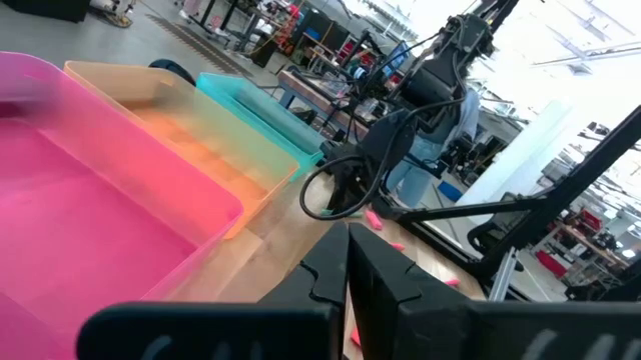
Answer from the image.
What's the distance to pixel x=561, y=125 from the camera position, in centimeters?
405.2

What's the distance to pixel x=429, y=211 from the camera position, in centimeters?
74.4

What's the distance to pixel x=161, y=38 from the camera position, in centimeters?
385.7

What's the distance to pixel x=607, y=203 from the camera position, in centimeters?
396.2

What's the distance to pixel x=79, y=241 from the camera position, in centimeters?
25.6

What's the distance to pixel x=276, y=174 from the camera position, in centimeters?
51.5

